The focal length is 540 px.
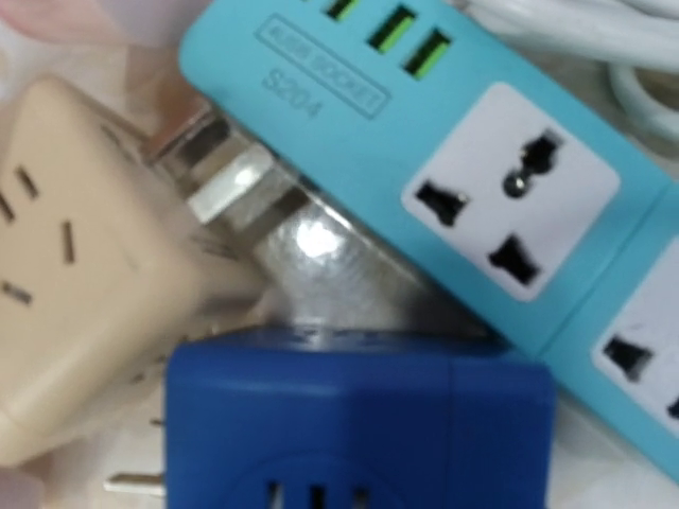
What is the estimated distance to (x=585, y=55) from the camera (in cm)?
10.0

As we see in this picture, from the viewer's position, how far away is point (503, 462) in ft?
0.233

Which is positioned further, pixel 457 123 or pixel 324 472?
pixel 457 123

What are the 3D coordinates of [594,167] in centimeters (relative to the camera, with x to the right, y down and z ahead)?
(5.3, -1.8, 10.2)

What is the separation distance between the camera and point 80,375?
8.4 cm

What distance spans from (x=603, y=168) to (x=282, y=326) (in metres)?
0.084

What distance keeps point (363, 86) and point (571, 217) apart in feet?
0.162

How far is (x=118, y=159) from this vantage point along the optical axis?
0.090 m

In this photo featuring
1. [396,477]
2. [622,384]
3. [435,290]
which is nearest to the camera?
[396,477]

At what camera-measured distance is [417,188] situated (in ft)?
0.345

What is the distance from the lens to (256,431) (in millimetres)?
74

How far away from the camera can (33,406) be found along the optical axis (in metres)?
0.084

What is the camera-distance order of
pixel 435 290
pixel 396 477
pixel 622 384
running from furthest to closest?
pixel 435 290
pixel 622 384
pixel 396 477

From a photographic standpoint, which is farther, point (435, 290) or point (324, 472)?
point (435, 290)

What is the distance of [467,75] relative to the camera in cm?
10.5

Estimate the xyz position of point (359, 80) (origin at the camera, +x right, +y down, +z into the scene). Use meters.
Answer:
(0.005, -0.036, 0.107)

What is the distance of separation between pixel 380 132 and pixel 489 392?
0.186 feet

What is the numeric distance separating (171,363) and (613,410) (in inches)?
3.31

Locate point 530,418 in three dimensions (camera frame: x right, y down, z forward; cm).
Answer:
(2.8, 2.3, 7.2)

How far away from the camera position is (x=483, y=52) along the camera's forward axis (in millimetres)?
106

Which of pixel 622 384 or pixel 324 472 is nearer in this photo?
pixel 324 472

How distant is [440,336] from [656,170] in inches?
2.37

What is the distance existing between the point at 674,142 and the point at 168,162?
13.0 centimetres
